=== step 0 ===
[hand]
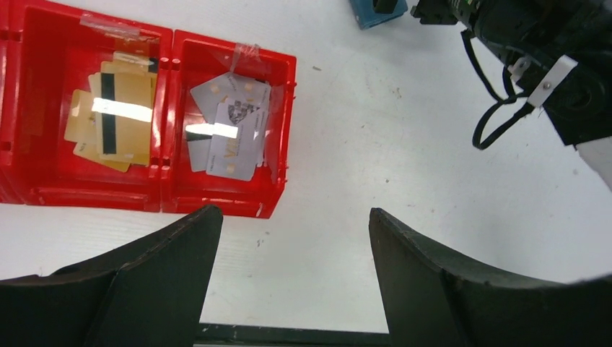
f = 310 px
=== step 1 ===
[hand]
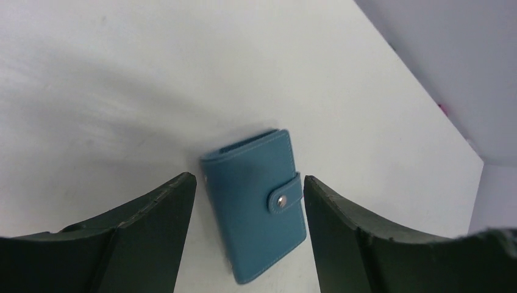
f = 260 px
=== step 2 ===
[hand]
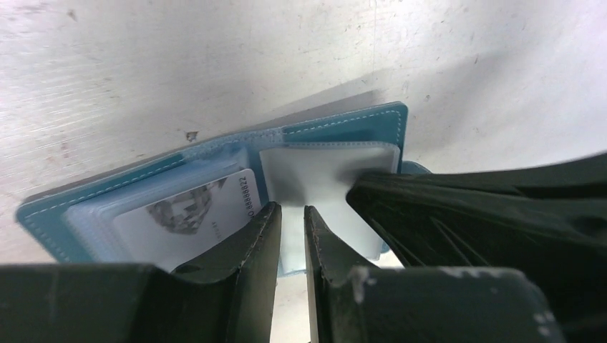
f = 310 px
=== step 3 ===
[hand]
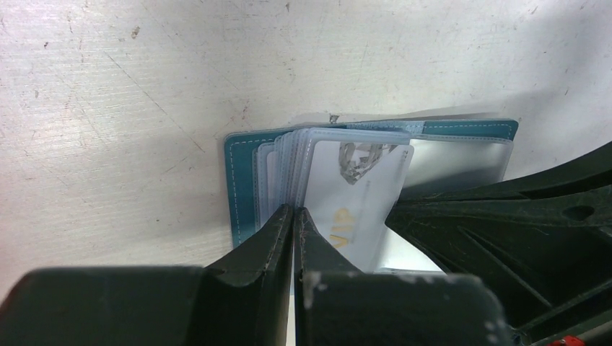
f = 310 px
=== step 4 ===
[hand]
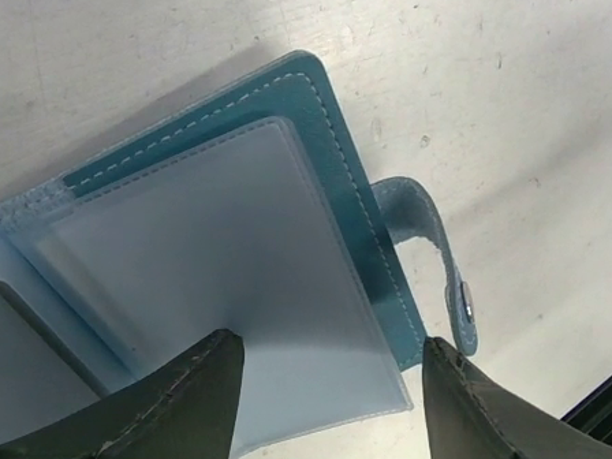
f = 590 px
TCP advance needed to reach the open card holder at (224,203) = 0.7 inches
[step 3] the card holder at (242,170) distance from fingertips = 1.2 inches
